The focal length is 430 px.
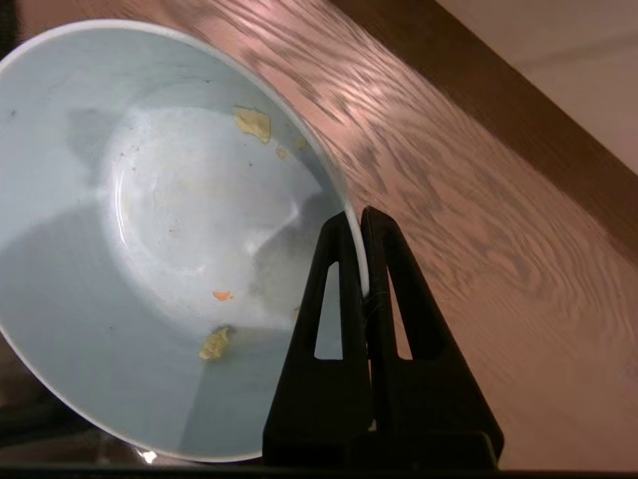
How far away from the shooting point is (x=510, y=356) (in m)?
0.70

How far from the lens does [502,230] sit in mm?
651

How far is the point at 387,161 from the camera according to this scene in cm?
62.0

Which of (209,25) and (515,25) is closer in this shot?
(515,25)

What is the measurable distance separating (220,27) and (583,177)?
0.56 m

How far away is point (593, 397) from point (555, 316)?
174 mm

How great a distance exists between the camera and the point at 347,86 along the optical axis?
597 mm

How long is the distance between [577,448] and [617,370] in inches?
5.81

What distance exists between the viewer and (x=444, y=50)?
0.59 metres

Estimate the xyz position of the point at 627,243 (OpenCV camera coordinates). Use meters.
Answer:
(0.480, 0.007, 0.665)

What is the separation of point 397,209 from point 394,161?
70mm

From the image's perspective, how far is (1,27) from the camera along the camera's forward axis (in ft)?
1.85

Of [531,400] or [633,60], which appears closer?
[633,60]

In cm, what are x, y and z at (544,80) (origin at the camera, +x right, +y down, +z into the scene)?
(23.1, -16.4, 43.9)

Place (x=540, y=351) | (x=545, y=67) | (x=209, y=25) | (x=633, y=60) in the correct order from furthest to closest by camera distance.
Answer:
(x=540, y=351) → (x=209, y=25) → (x=545, y=67) → (x=633, y=60)

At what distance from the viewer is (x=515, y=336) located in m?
0.69

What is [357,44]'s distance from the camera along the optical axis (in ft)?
1.92
